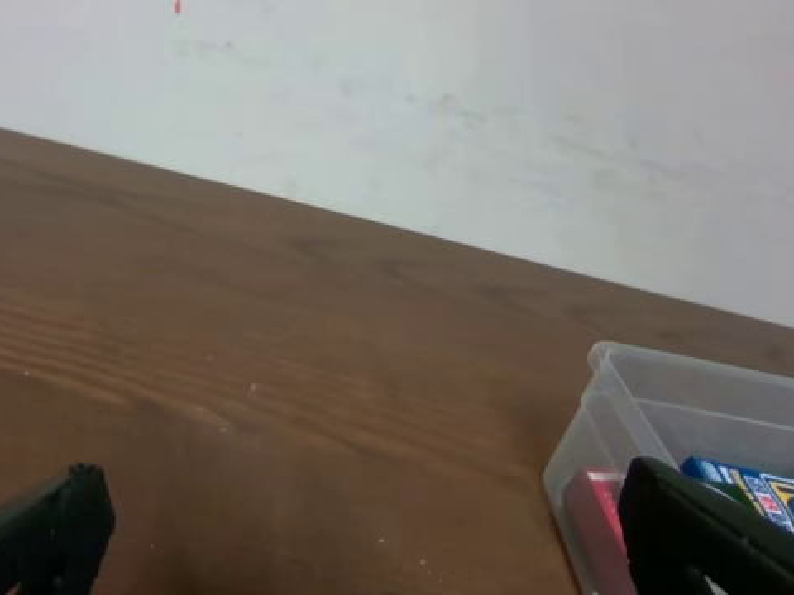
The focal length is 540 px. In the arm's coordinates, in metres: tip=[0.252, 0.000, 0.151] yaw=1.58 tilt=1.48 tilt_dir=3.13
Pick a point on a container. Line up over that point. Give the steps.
Container: at (674, 407)
Where the gripper would land: below the image
Gap right in the image ≈ 0.228 m
Gap up in the image ≈ 0.181 m
Image right, in the arm's axes = (cos(yaw), sin(yaw)) = (cos(1.58), sin(1.58)) = (-0.009, 1.000)
Image up, in the arm's axes = (-sin(yaw), cos(yaw)) = (-1.000, -0.009)
Move = gap right × image right + gap up × image up = 0.228 × (-0.009, 1.000) + 0.181 × (-1.000, -0.009) = (-0.183, 0.226) m
Goal = tip + move = (0.252, 0.000) + (-0.183, 0.226) = (0.069, 0.226) m
Distance to move = √((-0.183)² + 0.226²) = 0.291 m
Lined up to begin with (within 0.02 m)? 0.291 ≥ 0.02, so no
